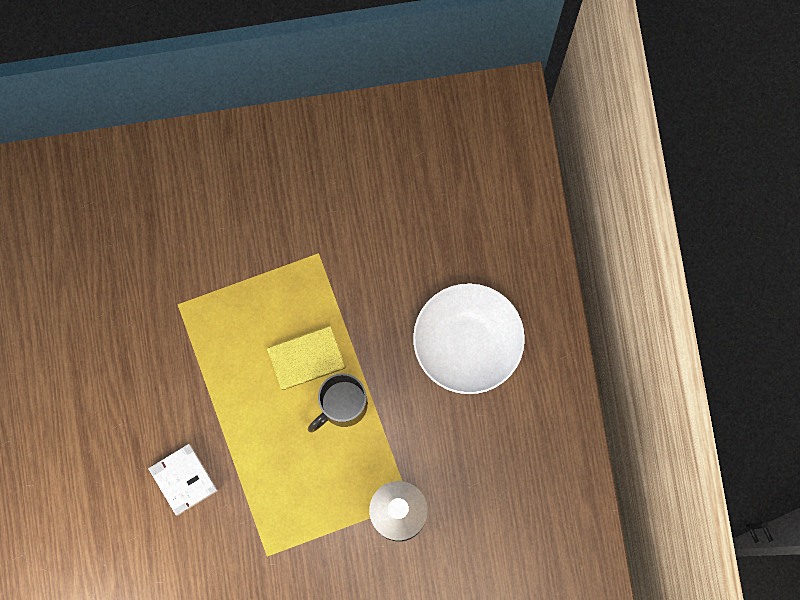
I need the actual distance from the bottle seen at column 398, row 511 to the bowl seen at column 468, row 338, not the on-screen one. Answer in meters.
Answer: 0.44 meters.
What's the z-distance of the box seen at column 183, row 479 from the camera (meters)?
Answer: 2.99 meters.
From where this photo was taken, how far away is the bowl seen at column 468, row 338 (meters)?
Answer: 3.04 meters.
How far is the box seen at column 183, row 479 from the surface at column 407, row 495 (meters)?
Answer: 0.44 meters.
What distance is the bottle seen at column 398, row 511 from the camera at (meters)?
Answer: 2.70 meters.
